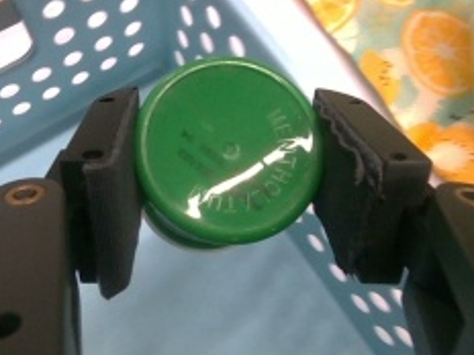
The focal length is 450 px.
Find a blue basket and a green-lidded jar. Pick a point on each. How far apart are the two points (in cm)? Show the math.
Blue basket: pixel (101, 15), depth ≈ 17.7 cm
Green-lidded jar: pixel (227, 154), depth ≈ 8.7 cm
Gap across the image ≈ 7.3 cm
Depth gap = 17.7 − 8.7 = 9.0 cm
Straight-line distance = √(gap across the image² + depth gap²) = √(7.3² + 9.0²) = 11.6 cm
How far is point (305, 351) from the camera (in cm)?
19.2
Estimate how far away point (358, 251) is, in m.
0.085
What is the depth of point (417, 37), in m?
0.240
